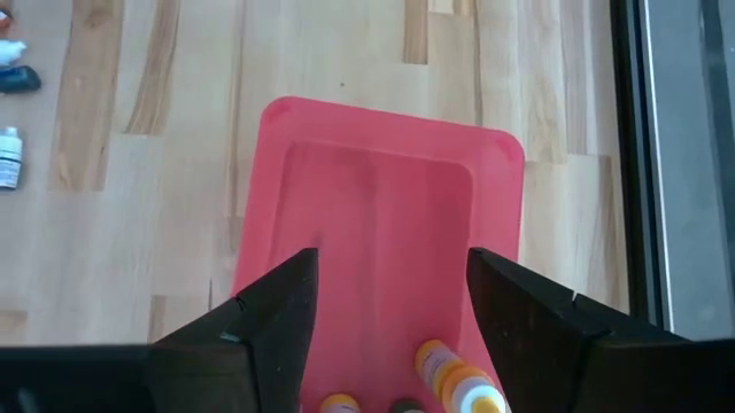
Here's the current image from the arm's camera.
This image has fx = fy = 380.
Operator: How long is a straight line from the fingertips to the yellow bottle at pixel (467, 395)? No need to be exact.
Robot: From the fingertips, the distance to the yellow bottle at pixel (467, 395) comes to 15 cm.
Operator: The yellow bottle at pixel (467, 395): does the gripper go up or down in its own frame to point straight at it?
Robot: To aim directly at the yellow bottle at pixel (467, 395), the end effector must shift, in its own frame, down.
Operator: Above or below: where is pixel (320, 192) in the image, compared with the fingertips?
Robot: In the image, pixel (320, 192) is above the fingertips.
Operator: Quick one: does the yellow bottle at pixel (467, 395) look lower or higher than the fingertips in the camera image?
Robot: The yellow bottle at pixel (467, 395) is lower in the camera image.
